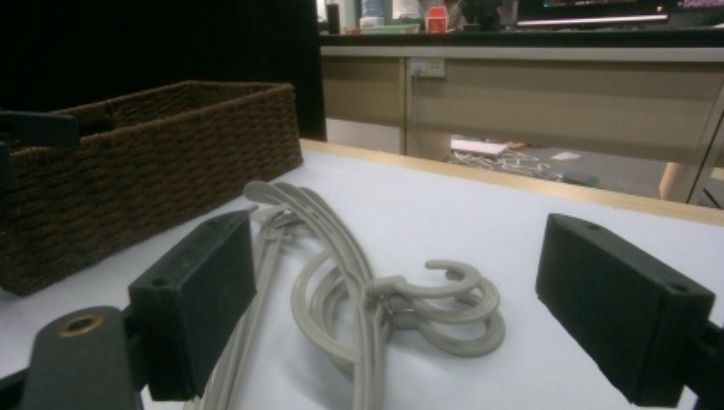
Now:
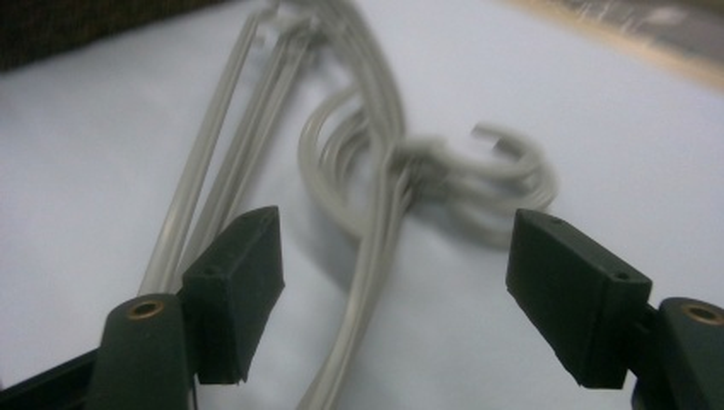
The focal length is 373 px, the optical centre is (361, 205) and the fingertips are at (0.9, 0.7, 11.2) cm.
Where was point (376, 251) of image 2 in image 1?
[368, 372]
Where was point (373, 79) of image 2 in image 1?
[341, 243]
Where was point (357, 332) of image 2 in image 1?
out of view
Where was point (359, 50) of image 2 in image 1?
[326, 224]
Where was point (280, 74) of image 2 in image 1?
[266, 253]
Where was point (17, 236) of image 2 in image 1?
out of view
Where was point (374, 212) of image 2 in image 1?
[360, 341]
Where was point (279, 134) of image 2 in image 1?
[271, 300]
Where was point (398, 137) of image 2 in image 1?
[368, 281]
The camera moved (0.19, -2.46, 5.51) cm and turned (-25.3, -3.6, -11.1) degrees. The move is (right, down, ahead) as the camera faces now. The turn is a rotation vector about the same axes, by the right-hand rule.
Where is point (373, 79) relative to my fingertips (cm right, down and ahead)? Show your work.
Same point in image 1: (341, 243)
Lens distortion: small
Corrected for the turn = (341, 243) rotated by (25.3, 3.6, 11.1) degrees = (374, 72)
Parallax in y = 72 - 79 = -7 px, too small to triangulate
Estimated depth ≈ 29.2 cm
Right of the camera = (x - centre x) × depth / focal length = (373 - 361) × 29.2 / 373 = 0.9 cm
Down from the camera = (y - centre y) × depth / focal length = (79 - 205) × 29.2 / 373 = -9.9 cm
From the fingertips = (right, down, depth) - fingertips = (0.9, -9.9, 29.2) - (0.9, 0.7, 11.2) = (0.0, -10.6, 18.0) cm
Between the fingers? no
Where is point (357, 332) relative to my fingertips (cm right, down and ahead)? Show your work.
Same point in image 1: out of view, so can't triangulate
Estimated depth ≈ 17.4 cm
Right of the camera = (x - centre x) × depth / focal length = (357 - 361) × 17.4 / 373 = -0.2 cm
Down from the camera = (y - centre y) × depth / focal length = (332 - 205) × 17.4 / 373 = 5.9 cm
From the fingertips = (right, down, depth) - fingertips = (-0.2, 5.9, 17.4) - (0.9, 0.7, 11.2) = (-1.1, 5.2, 6.2) cm
Between the fingers? no
